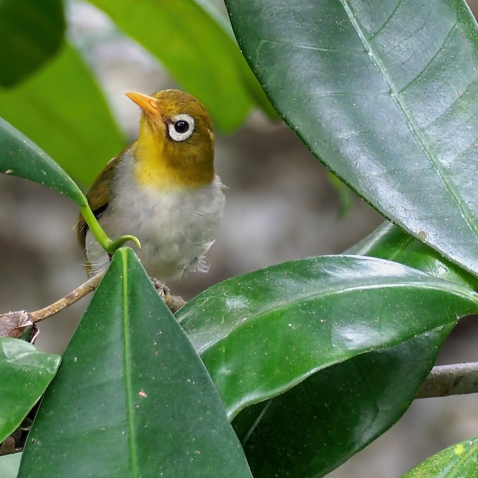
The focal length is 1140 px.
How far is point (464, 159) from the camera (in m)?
0.255
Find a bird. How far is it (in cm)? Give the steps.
Pixel: (160, 190)
Edges: (160, 293), (182, 93)
Size in the image = √((182 - 160)² + (293 - 93)²) = 201 px
True size ≈ 7.0 cm
Distance = focal length × true size / size in the image = 1140 × 7.0 / 201 = 39.7 cm
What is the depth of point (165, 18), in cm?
37.3
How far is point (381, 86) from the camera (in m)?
0.257
